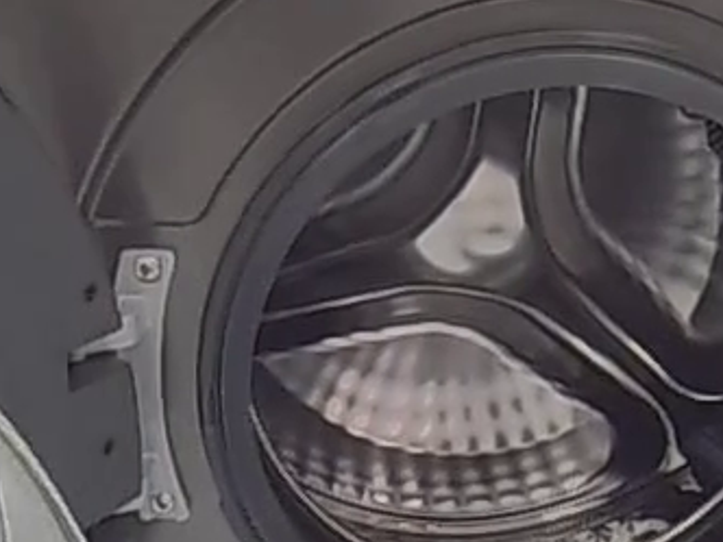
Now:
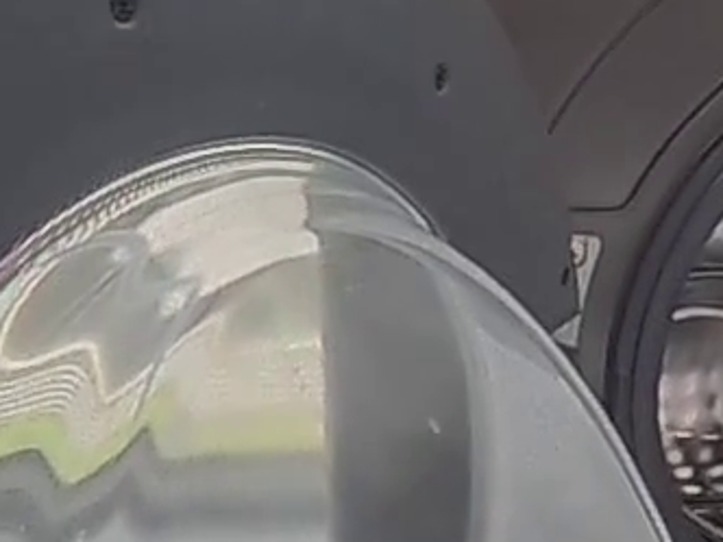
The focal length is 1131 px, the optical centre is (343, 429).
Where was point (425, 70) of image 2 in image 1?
out of view
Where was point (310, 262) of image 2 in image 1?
out of view
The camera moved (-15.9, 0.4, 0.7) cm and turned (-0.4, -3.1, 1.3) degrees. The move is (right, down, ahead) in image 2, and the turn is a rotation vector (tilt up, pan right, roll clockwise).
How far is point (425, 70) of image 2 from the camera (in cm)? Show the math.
In image 1: out of view, so can't triangulate
Depth: about 31.3 cm
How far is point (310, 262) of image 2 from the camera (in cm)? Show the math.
In image 1: out of view, so can't triangulate
Depth: about 26.6 cm
